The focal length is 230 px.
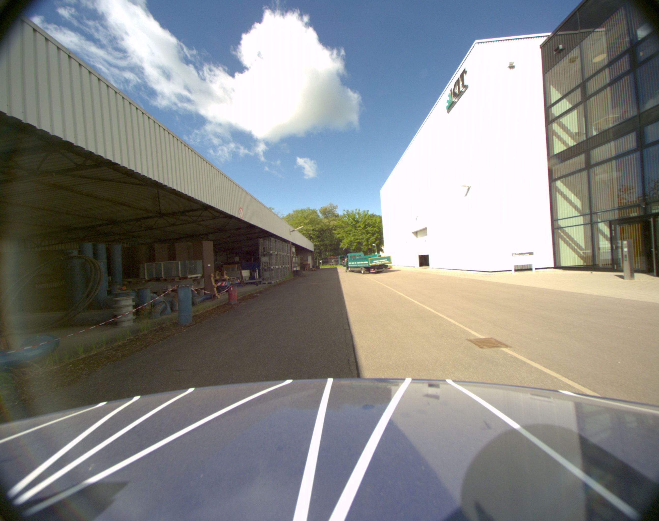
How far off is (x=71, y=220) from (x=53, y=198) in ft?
13.5

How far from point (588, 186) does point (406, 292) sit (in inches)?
542

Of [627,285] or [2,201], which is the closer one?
[627,285]

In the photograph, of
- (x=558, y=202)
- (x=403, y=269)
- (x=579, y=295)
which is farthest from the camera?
(x=403, y=269)

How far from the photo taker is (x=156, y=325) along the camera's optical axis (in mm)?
6657

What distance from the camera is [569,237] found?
14.3m

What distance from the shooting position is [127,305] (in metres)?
6.16

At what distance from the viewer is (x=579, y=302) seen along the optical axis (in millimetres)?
6761

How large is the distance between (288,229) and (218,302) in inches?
568

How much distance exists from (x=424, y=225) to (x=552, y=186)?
436 inches

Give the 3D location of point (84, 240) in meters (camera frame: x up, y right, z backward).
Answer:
(1.71, -18.71, -17.57)

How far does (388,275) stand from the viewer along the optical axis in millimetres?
22356

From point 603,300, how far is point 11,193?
67.2 feet

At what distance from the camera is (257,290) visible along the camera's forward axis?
14095 millimetres

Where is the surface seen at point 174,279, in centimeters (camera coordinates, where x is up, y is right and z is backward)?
(-65, -613, -906)

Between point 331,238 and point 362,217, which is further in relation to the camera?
point 331,238

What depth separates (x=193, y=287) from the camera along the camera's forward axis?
962cm

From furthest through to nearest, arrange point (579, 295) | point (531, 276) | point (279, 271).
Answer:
point (279, 271) > point (531, 276) > point (579, 295)

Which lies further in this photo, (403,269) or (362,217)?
(362,217)

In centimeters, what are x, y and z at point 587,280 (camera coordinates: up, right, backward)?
(-78, 1139, -1028)

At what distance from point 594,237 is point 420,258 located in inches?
691

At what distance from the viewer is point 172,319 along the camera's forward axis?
7.41m

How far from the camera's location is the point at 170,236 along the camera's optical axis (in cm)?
2102
